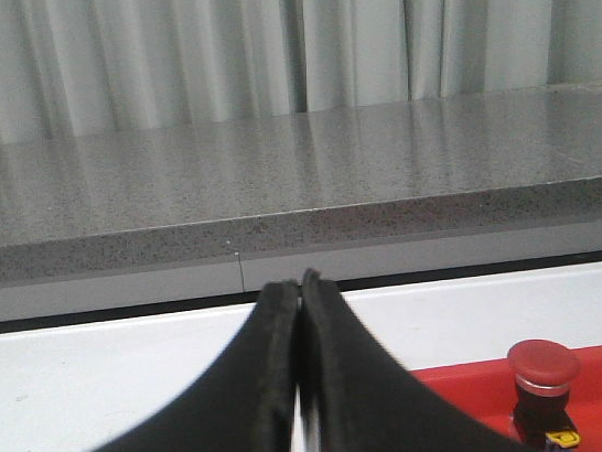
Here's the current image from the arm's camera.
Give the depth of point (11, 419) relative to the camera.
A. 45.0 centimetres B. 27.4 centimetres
A
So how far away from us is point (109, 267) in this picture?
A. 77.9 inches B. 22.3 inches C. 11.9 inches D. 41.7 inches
B
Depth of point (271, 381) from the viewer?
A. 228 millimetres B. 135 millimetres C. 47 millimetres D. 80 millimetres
D
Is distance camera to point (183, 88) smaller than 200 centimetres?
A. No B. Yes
B
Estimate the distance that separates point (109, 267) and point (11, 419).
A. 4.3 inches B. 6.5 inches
B
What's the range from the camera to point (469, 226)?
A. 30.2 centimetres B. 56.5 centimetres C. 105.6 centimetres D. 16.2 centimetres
B
